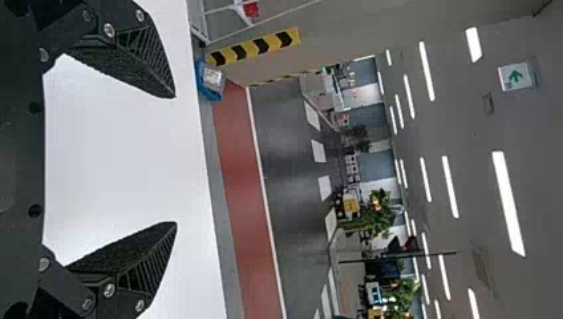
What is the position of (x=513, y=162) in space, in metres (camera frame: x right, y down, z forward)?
(2.553, 0.051, 3.206)

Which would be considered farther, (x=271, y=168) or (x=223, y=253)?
(x=271, y=168)

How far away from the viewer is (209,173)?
2.127 m

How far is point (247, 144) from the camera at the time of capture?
116.57 inches

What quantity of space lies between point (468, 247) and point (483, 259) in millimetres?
797

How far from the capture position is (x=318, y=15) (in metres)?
2.118

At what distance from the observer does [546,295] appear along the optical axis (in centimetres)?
304.0

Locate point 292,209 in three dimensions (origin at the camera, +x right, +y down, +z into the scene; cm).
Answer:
(10.0, 74.1, 419.5)

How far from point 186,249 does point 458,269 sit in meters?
7.369

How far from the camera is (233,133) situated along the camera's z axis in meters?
2.667

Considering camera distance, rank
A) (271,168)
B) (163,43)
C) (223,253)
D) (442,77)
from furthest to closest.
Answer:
1. (442,77)
2. (271,168)
3. (223,253)
4. (163,43)

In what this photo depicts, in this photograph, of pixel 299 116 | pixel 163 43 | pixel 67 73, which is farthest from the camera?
pixel 299 116

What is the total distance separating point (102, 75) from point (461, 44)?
4.823m

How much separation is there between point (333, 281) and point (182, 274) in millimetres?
6604

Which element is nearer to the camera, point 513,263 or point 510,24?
point 510,24

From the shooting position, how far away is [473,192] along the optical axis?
4.647 meters

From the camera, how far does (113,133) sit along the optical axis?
36.4 centimetres

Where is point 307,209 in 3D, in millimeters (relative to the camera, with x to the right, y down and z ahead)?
(381, 904, 5112)

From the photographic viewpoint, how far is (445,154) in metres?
5.857

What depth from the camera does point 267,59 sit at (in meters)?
2.486

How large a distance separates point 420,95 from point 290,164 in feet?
14.533

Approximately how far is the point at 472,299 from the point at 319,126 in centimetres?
556.2

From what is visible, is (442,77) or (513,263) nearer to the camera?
(513,263)
